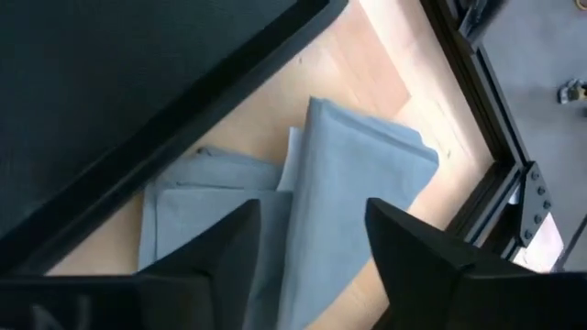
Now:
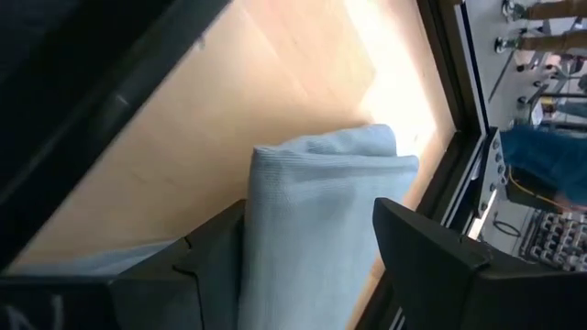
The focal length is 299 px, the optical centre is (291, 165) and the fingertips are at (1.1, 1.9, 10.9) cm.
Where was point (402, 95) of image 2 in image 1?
[434, 118]
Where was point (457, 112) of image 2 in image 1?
[492, 144]
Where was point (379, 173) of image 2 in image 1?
[395, 145]
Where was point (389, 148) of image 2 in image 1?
[410, 137]
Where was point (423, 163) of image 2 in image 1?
[456, 178]
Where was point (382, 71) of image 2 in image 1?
[415, 96]
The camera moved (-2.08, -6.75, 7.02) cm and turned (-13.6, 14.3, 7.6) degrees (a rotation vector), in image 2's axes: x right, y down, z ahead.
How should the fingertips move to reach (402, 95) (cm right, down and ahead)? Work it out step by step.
Match in image 1: (434, 118)
Lens distortion: small
Without the rotation = (434, 118) rotated by (13.6, -14.3, -7.6) degrees = (345, 34)
Parallax in y = 34 - 95 = -61 px
Pixels from centre = 34 - 165 = -131 px
Depth = (focal length × move down - pixels from centre × move ahead) / parallax = (299 × (-6.75) - (-131) × 7.02) / (-61) = (-2018.25 - (-919.62)) / (-61) = -1098.63 / (-61) = 18.0 cm
Right of the camera = (x - centre x) × depth / focal length = (402 - 291) × 18.0 / 299 = 6.7 cm
Down from the camera = (y - centre y) × depth / focal length = (95 - 165) × 18.0 / 299 = -4.2 cm
Offset = (right, down, depth) - fingertips = (6.7, -4.2, 18.0) - (1.1, 1.9, 10.9) = (5.6, -6.1, 7.1) cm
Is that point where the fingertips would close? no
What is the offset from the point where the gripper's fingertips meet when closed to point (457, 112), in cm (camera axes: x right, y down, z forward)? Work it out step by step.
Match in image 1: (492, 144)
Lens distortion: small
Without the rotation = (492, 144) rotated by (13.6, -14.3, -7.6) degrees = (396, 57)
Parallax in x = 396 - 457 = -61 px
Pixels from centre = 396 - 291 = 105 px
Depth = (focal length × move right - pixels from centre × move ahead) / parallax = (299 × (-2.08) - 105 × 7.02) / (-61) = (-621.92 - 737.1) / (-61) = -1359.02 / (-61) = 22.3 cm
Right of the camera = (x - centre x) × depth / focal length = (457 - 291) × 22.3 / 299 = 12.4 cm
Down from the camera = (y - centre y) × depth / focal length = (112 - 165) × 22.3 / 299 = -4.0 cm
Offset = (right, down, depth) - fingertips = (12.4, -4.0, 22.3) - (1.1, 1.9, 10.9) = (11.3, -5.9, 11.4) cm
Is that point where the fingertips would close? no
